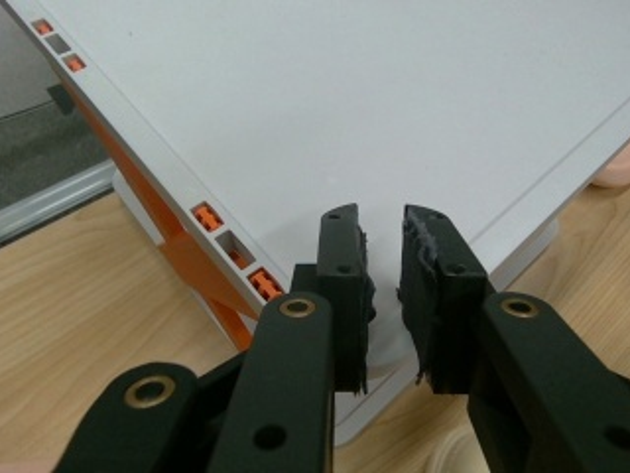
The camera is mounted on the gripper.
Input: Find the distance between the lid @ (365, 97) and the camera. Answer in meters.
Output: 0.142 m
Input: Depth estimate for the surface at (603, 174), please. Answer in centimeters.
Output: 32.0 cm
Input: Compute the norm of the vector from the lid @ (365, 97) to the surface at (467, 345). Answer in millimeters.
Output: 92 mm
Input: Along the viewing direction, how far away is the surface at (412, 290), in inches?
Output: 3.5 in
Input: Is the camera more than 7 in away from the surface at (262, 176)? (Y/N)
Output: N
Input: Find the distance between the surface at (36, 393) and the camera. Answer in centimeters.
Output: 25.8 cm
